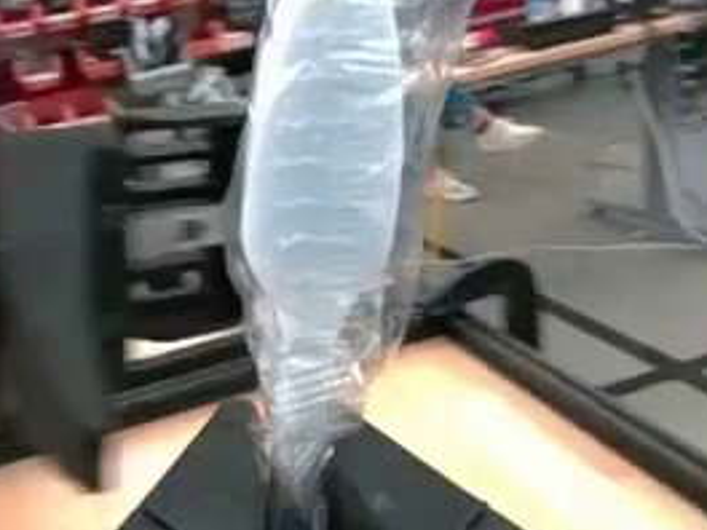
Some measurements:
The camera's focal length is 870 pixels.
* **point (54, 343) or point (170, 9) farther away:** point (170, 9)
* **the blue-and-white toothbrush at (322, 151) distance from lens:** 9 centimeters
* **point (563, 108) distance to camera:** 501 centimeters
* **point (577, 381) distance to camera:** 59 centimeters
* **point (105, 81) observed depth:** 209 centimeters
